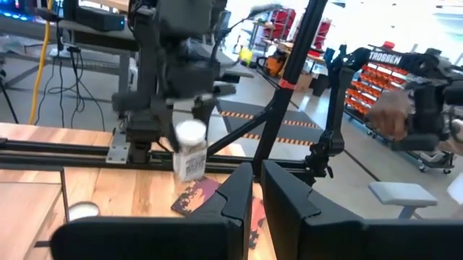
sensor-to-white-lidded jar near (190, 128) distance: 35.6 centimetres
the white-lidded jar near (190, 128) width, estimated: 4.3 centimetres
